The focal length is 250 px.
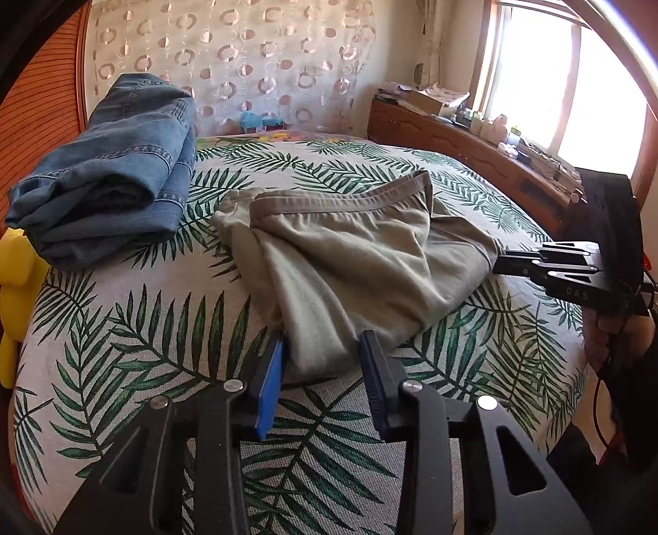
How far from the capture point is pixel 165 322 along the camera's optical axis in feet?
0.430

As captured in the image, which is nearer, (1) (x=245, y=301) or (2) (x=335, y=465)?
(2) (x=335, y=465)

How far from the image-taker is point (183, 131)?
0.195 meters

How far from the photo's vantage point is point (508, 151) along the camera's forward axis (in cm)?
101.8

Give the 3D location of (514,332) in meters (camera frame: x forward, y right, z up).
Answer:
(0.159, 0.153, -0.043)

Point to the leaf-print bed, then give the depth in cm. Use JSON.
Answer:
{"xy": [165, 338], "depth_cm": 12.4}

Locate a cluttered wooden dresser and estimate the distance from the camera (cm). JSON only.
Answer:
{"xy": [473, 144], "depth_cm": 115.8}

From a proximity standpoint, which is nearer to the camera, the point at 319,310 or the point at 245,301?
the point at 319,310

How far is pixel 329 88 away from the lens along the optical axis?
1.621 meters

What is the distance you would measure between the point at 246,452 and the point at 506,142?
1813 mm

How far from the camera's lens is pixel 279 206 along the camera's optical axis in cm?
15.2

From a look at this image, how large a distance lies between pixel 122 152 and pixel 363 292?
0.667 feet

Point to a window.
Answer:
(555,82)

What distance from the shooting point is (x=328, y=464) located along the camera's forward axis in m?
0.093

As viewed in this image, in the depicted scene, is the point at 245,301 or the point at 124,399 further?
the point at 245,301

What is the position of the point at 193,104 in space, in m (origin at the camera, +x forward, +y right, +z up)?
(0.226, -0.156, 0.208)

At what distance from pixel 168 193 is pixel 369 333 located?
0.605ft

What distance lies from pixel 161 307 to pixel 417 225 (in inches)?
7.21

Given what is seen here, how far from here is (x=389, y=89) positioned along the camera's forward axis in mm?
1661

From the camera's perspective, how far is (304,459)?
94mm
